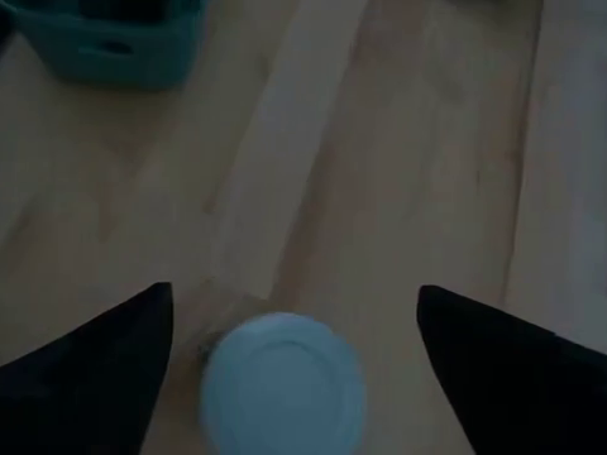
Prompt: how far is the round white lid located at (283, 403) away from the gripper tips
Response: about 2.7 cm

